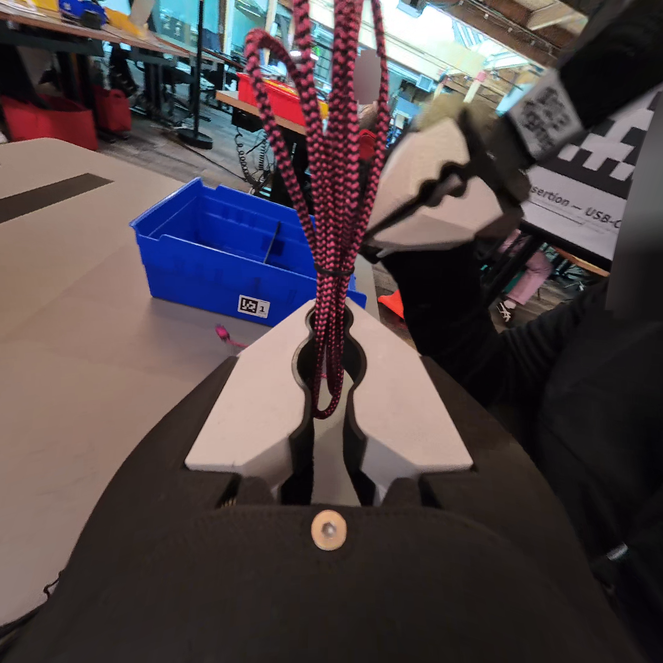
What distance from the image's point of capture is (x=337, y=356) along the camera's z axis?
5.17 inches

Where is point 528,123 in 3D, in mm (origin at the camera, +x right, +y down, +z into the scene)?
(126, -132, 184)

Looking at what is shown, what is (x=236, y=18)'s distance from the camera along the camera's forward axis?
4945 millimetres

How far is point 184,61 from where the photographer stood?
3631 millimetres

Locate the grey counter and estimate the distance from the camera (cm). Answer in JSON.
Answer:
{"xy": [74, 359], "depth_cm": 28.7}

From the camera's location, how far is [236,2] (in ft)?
16.024

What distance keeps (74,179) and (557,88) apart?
0.724 metres

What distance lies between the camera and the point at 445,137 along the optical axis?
0.502ft

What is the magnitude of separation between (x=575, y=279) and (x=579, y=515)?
5.000 m

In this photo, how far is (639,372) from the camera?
23.9 centimetres

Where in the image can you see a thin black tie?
[333, 273]

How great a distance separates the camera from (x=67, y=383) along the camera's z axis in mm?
268

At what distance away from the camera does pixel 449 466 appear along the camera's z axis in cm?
6.3

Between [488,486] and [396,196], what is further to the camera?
[396,196]

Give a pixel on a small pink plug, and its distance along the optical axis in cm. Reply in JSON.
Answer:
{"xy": [223, 333], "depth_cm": 35.4}

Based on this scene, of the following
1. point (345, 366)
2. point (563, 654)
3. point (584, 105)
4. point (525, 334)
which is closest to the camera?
point (563, 654)

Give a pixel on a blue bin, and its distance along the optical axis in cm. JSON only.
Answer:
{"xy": [225, 255], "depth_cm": 33.0}

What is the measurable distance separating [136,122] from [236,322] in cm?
406.8

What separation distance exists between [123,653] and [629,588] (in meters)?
0.305

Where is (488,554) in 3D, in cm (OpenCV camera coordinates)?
(2.5, 3.6, 4.6)
